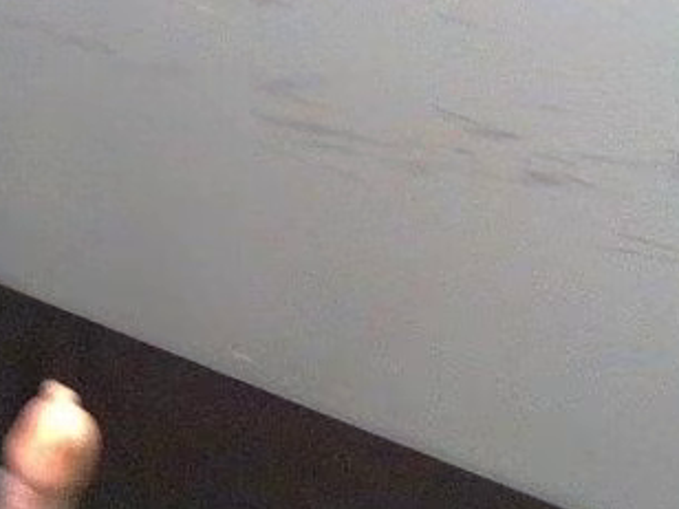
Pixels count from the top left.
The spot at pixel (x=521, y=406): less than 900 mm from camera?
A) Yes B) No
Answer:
A) Yes
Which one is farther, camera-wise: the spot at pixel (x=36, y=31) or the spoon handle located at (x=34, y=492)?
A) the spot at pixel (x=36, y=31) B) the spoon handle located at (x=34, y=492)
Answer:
A) the spot at pixel (x=36, y=31)
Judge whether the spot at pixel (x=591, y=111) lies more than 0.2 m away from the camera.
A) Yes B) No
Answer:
A) Yes
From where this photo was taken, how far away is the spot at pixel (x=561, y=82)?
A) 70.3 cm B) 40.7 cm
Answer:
B) 40.7 cm
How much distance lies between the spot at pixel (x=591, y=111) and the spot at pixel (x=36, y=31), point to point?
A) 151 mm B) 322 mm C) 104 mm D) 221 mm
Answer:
B) 322 mm
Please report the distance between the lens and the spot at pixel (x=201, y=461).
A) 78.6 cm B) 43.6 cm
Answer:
B) 43.6 cm
